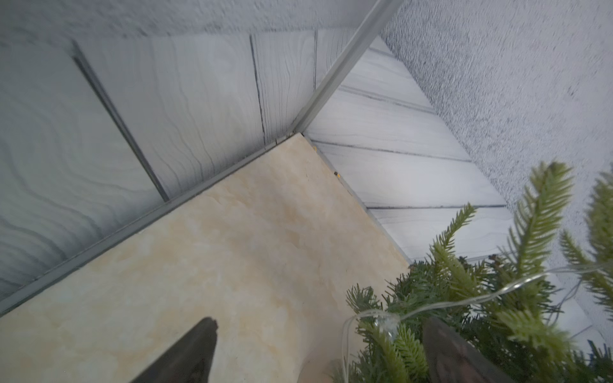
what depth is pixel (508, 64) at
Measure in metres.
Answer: 0.345 metres
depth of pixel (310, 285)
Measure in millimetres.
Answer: 377 millimetres
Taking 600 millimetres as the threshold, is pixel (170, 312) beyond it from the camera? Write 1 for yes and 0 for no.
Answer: 0
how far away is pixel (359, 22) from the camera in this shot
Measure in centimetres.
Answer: 35.6 centimetres
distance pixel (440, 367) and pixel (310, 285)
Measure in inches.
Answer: 12.3 inches
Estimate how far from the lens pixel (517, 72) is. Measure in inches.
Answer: 13.6 inches
